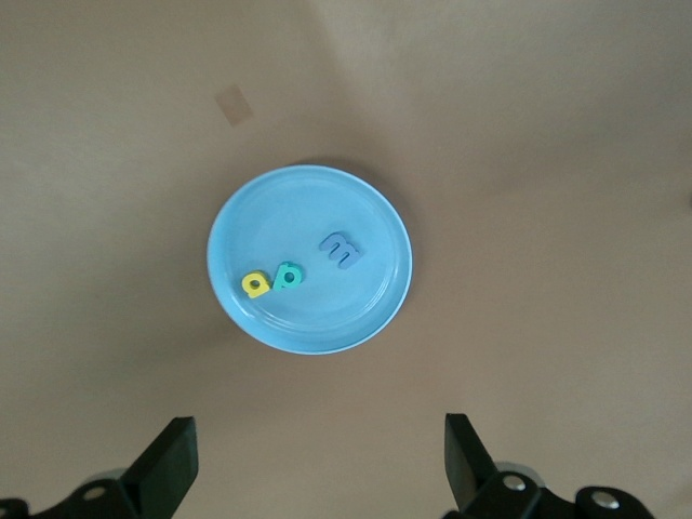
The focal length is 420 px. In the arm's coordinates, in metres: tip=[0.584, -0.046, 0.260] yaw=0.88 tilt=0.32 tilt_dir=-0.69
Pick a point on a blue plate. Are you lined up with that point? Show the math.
Blue plate: pixel (282, 215)
Going straight down, the gripper lands at: (338, 220)
Gap right in the image: about -0.053 m
Gap up in the image: about 0.006 m
Image right, in the arm's axes = (cos(yaw), sin(yaw)) = (cos(0.88), sin(0.88)) = (0.637, 0.771)
Image up, in the arm's axes = (-sin(yaw), cos(yaw)) = (-0.771, 0.637)
Move = gap right * image right + gap up * image up = -0.053 * (0.637, 0.771) + 0.006 * (-0.771, 0.637) = (-0.038, -0.037) m
Target = tip + move = (0.584, -0.046) + (-0.038, -0.037) = (0.546, -0.083) m
Distance to move = sqrt((-0.038)^2 + (-0.037)^2) = 0.053 m
Lined up (within 0.02 m)? 0.053 >= 0.02, so no
